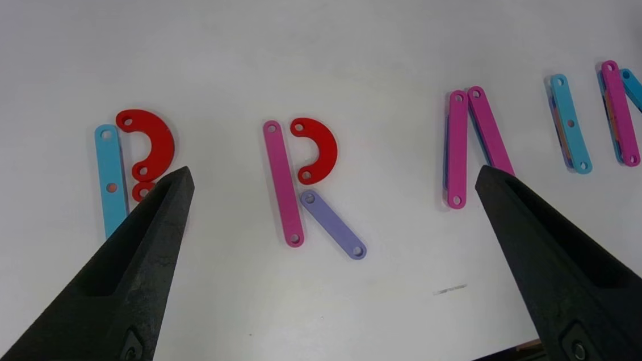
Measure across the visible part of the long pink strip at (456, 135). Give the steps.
Real size: about 13.1 cm
Opposite edges: (456, 208), (457, 90)
Size in the image = sqrt((457 - 456)^2 + (208 - 90)^2) = 118 px
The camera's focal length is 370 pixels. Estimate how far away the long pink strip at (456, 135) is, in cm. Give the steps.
Depth = focal length * real size / size in the image = 370 * 13.1 / 118 = 41.1 cm
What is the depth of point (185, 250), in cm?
34.7
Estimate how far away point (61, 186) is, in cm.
34.0
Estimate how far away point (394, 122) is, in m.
0.396
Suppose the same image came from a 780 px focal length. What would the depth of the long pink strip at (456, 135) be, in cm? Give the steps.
Depth = focal length * real size / size in the image = 780 * 13.1 / 118 = 86.6 cm
